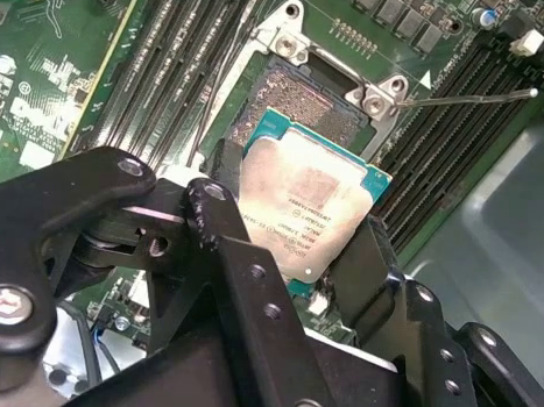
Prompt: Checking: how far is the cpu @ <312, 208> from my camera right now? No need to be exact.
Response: 0.14 m

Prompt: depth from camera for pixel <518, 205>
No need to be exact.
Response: 0.20 m

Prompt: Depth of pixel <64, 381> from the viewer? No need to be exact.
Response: 0.28 m

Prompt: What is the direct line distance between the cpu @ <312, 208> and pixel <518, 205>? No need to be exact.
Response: 0.11 m

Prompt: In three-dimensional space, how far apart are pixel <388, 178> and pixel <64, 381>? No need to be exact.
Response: 0.25 m

